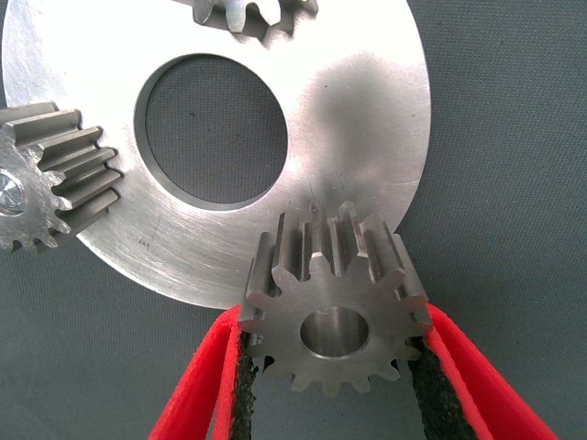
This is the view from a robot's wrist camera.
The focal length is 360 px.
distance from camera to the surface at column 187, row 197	12.8 cm
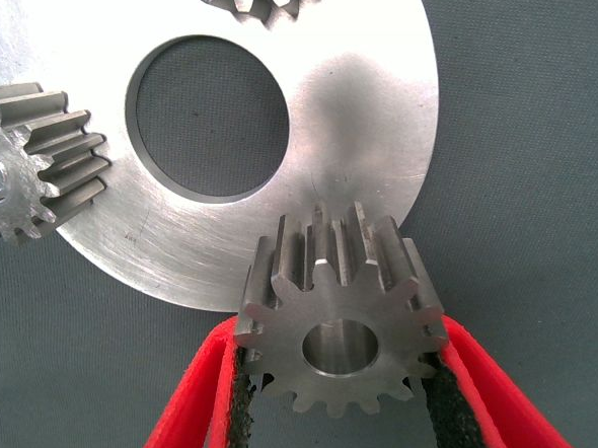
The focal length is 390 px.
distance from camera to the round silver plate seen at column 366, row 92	11.2 cm
